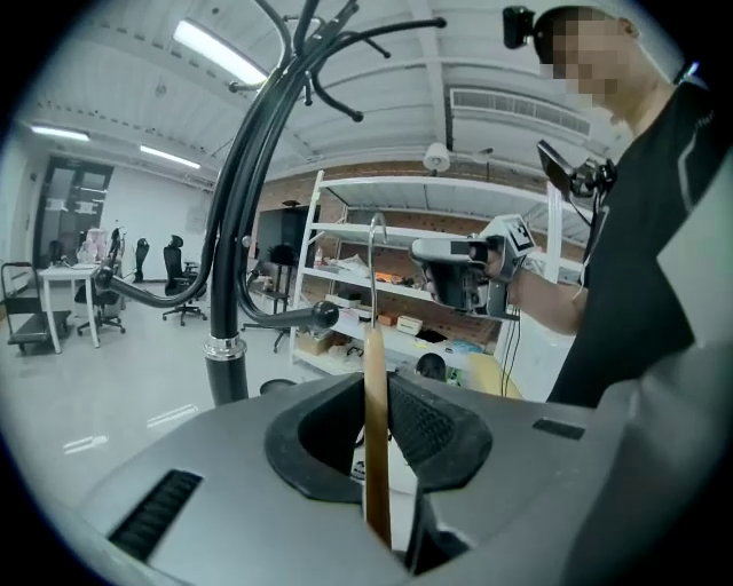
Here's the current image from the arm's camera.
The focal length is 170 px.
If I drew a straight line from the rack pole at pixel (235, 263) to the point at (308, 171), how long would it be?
3.03 m
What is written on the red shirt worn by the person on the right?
The shirt is black, not red.
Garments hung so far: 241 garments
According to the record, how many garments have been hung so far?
241 garments
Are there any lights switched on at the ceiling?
Yes, there are lights switched on at the ceiling.
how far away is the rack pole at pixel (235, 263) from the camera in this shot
0.15 m
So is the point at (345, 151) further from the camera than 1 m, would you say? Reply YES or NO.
YES
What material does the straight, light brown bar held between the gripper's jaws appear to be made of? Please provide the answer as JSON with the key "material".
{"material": "wood"}
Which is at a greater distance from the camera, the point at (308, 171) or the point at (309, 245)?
The point at (308, 171)
